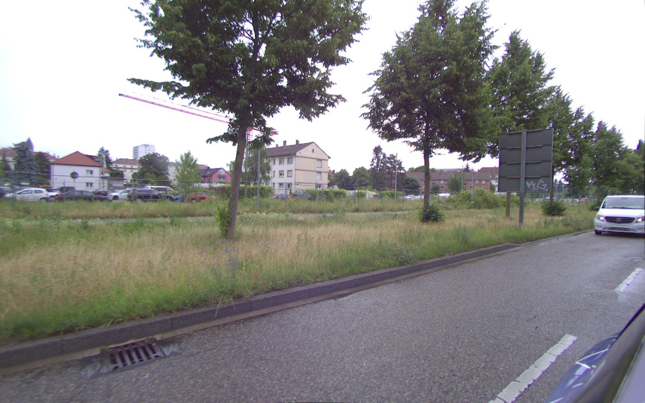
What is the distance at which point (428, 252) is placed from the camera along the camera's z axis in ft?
25.7

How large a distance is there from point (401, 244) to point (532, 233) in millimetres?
7730

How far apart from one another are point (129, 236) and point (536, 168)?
58.1 feet

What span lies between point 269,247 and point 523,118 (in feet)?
71.4

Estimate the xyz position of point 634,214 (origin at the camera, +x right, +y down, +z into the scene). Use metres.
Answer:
(13.70, 0.71, 14.47)

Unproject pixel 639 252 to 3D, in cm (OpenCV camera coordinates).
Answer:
(938, 155, 974)

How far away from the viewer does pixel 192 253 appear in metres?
6.78

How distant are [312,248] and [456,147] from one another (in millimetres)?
12143

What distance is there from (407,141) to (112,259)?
15353 millimetres

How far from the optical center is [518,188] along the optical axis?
56.1 ft

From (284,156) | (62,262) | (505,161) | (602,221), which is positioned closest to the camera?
(62,262)

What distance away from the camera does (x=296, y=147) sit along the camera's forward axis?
75045 millimetres

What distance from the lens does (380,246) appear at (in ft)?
23.1

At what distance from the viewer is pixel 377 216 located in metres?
17.4

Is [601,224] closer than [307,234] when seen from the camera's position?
No

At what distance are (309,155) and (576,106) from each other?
172 feet

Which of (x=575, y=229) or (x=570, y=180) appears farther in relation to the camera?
(x=570, y=180)

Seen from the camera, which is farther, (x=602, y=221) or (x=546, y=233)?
(x=602, y=221)

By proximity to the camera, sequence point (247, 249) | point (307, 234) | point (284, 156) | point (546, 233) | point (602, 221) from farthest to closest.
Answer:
point (284, 156), point (602, 221), point (546, 233), point (307, 234), point (247, 249)

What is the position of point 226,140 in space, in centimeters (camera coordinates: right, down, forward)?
(-292, -177, 1067)

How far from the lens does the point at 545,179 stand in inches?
638

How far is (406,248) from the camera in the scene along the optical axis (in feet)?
26.1

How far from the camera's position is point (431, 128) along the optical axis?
1574cm
